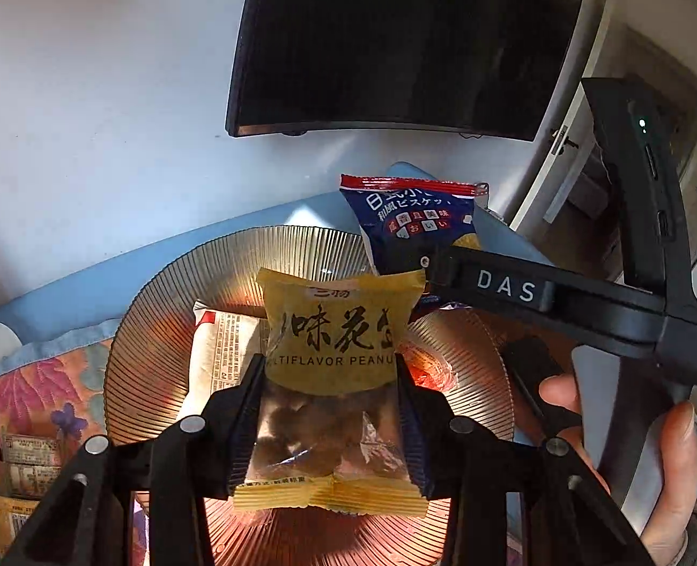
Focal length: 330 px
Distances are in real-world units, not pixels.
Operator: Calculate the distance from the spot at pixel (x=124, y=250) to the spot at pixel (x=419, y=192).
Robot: about 31.6 centimetres
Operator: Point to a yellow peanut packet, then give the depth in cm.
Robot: (x=335, y=387), 10.1 centimetres
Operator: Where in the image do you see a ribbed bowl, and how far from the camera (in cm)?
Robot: (x=155, y=313), 20.0 centimetres
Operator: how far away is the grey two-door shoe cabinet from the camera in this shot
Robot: not visible
